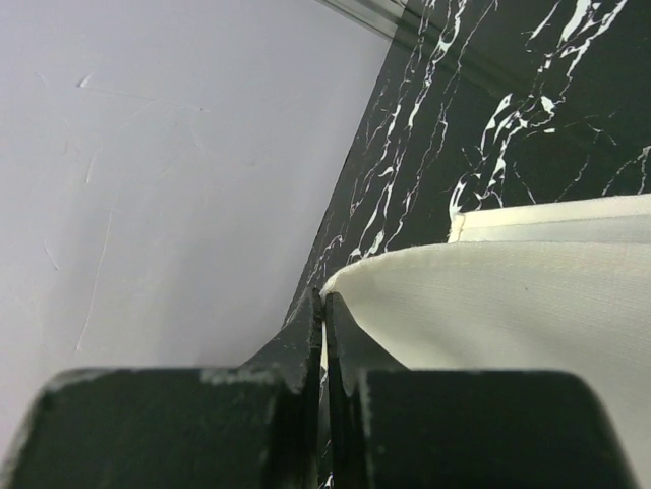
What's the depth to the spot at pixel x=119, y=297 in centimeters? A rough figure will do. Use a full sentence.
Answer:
The spot at pixel x=119, y=297 sits 47 centimeters from the camera.
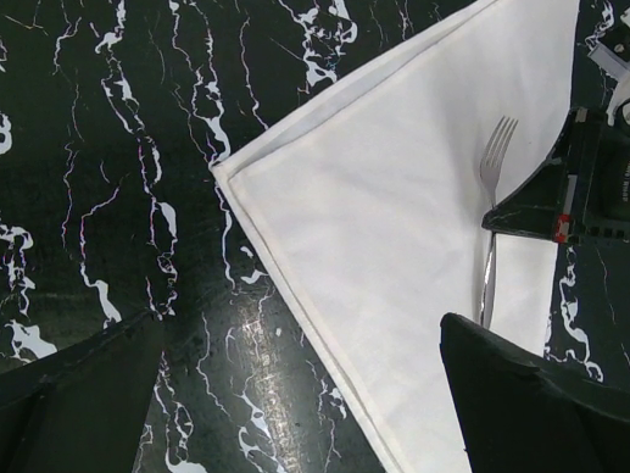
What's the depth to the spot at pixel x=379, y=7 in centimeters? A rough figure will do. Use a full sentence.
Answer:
The spot at pixel x=379, y=7 sits 44 centimeters from the camera.
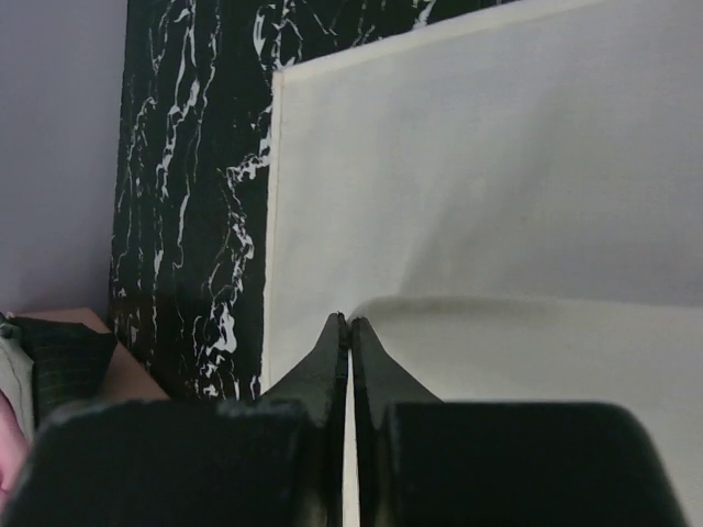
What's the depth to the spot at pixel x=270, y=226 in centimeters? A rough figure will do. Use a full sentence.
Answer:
The spot at pixel x=270, y=226 sits 29 centimeters from the camera.
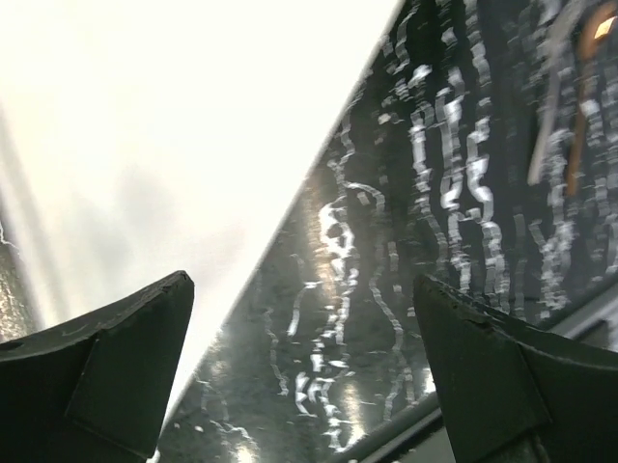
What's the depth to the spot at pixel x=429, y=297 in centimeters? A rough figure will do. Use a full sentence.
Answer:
The spot at pixel x=429, y=297 sits 13 centimeters from the camera.
